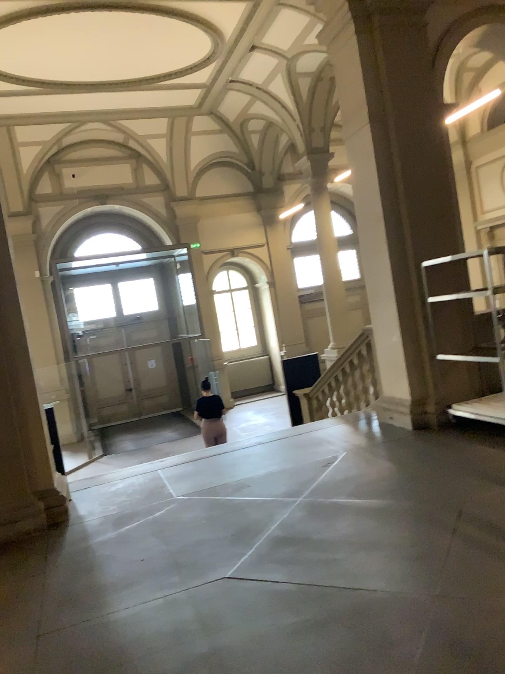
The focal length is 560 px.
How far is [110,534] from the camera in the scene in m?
4.08

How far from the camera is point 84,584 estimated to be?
132 inches

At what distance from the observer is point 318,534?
352 centimetres

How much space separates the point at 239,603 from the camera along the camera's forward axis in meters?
2.85

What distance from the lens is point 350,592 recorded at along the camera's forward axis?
2.79 m

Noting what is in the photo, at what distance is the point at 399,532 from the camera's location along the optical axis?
337cm

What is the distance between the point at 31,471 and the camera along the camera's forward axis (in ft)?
14.8

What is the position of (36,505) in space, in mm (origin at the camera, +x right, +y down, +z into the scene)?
(-1713, 1346, 4430)

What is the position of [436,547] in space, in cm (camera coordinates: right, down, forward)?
(101, 117, 310)

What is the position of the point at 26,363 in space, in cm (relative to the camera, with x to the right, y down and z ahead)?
(-188, 23, 464)

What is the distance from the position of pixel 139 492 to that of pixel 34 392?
126 cm

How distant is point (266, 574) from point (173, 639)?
66 cm

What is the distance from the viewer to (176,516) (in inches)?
167

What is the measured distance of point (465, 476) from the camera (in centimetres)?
406
